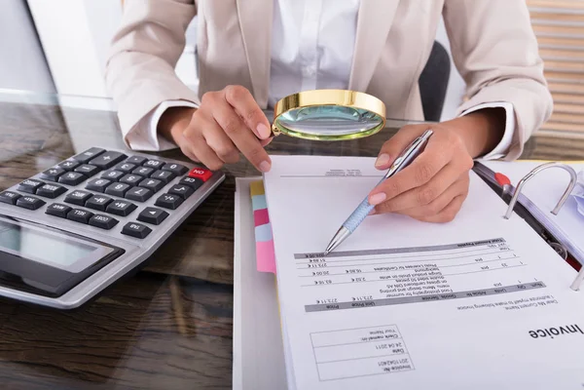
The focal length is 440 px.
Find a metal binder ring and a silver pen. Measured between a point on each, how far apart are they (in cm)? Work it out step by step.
Metal binder ring: at (535, 173), depth ~ 38.8 cm
Silver pen: at (365, 203), depth ~ 36.8 cm
Gap in the image plane ~ 15.6 cm
Depth gap = 38.8 - 36.8 = 2.0 cm
Distance = sqrt(gap in the image plane**2 + depth gap**2) = sqrt(15.6**2 + 2.0**2) = 15.7 cm
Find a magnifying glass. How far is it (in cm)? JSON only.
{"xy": [329, 115], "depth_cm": 36.3}
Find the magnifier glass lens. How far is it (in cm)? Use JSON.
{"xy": [329, 120], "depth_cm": 37.4}
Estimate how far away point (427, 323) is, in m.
0.289
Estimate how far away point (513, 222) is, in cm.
38.9
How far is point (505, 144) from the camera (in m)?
0.524
